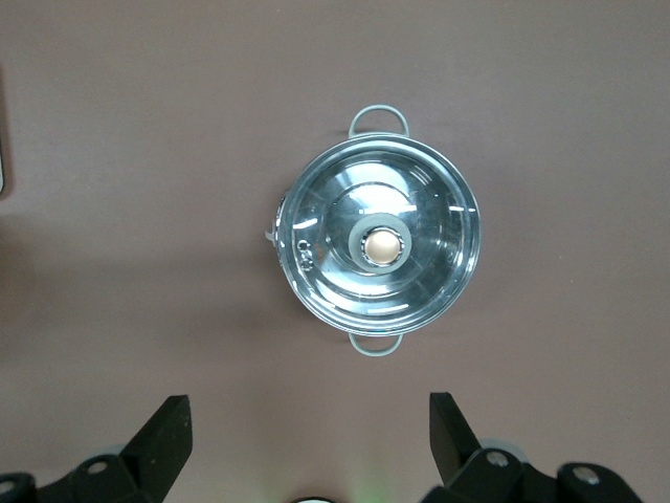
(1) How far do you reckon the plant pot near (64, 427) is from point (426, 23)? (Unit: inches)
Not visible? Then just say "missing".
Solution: missing
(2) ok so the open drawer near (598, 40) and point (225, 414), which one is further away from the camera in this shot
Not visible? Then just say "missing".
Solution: missing
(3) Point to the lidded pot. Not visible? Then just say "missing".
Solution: (378, 246)
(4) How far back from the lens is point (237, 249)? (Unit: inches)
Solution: 24 inches
